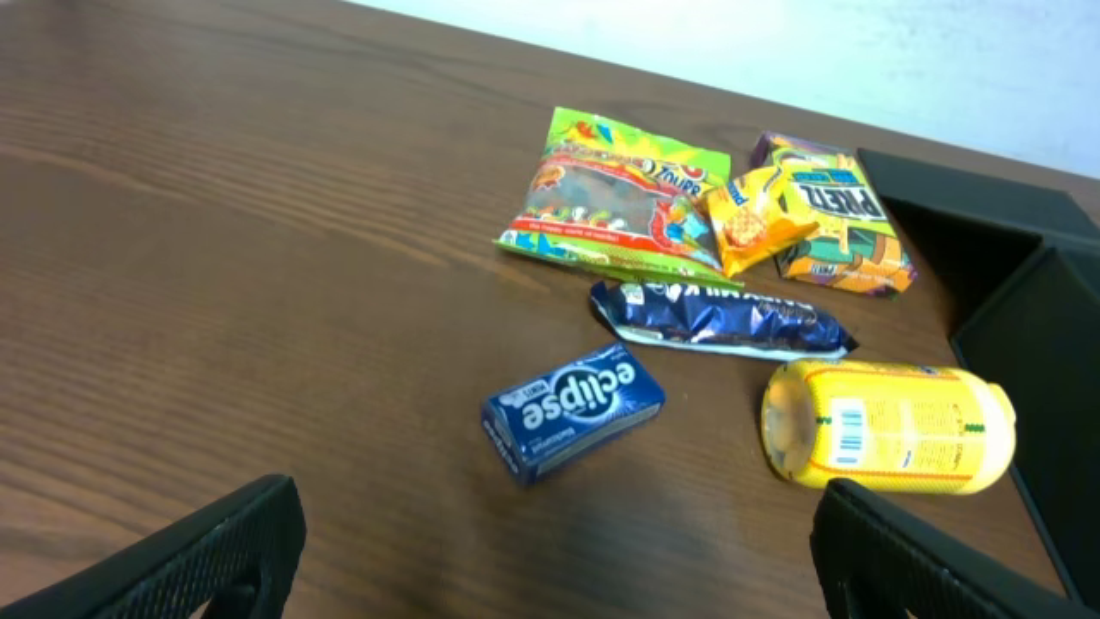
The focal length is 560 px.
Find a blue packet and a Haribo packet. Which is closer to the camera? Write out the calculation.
Blue packet: pixel (552, 418), depth ~ 24.1 cm
Haribo packet: pixel (609, 220), depth ~ 33.7 cm
Comparison: 24.1 < 33.7
Closer: blue packet
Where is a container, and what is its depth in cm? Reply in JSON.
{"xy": [903, 429], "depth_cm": 22.8}
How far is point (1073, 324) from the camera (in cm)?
27.1
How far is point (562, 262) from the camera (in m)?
0.328
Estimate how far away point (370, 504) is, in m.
0.228
